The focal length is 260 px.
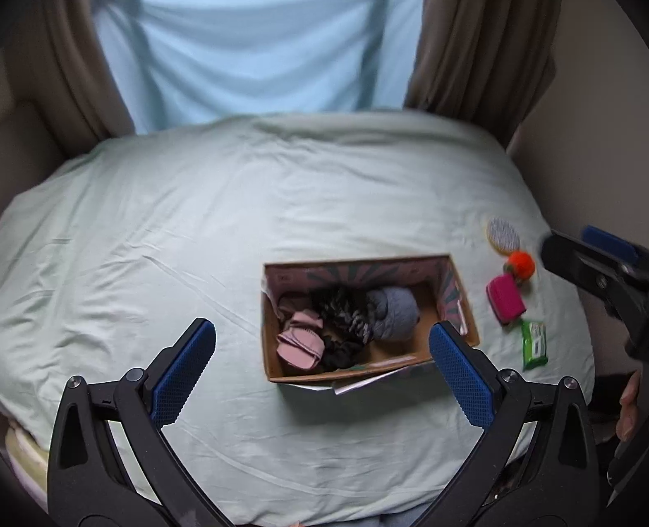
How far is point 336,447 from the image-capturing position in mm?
330

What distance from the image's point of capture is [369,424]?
1.160 feet

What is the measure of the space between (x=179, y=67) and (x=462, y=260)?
1.13 metres

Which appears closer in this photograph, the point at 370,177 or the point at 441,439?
the point at 441,439

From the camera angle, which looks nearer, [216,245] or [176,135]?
[216,245]

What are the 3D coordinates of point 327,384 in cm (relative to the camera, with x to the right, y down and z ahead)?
(0.5, 16.0, 31.2)

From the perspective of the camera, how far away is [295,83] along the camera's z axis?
78.1cm

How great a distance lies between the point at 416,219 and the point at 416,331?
0.929 feet

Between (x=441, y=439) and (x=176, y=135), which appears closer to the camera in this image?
(x=441, y=439)

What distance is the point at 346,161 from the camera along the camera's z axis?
2.162 feet

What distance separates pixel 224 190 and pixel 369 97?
0.71m

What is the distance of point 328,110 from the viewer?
89.5 cm

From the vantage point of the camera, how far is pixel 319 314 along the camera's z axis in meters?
0.43

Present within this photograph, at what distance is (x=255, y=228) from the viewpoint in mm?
534

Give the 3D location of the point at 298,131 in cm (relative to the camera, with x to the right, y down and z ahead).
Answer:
(-7.6, -39.1, 68.1)

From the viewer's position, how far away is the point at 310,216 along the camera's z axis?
0.56 metres

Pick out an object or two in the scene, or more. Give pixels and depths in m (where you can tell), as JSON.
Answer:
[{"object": "magenta pouch", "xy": [505, 298], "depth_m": 0.447}, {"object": "orange pompom", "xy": [522, 265], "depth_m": 0.465}, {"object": "black patterned cloth", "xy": [344, 315], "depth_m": 0.413}, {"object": "pink cloth", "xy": [300, 348], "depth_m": 0.378}, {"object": "grey fuzzy roll", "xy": [396, 312], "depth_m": 0.394}, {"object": "green packet", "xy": [534, 343]}]

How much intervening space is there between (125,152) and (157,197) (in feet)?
1.22
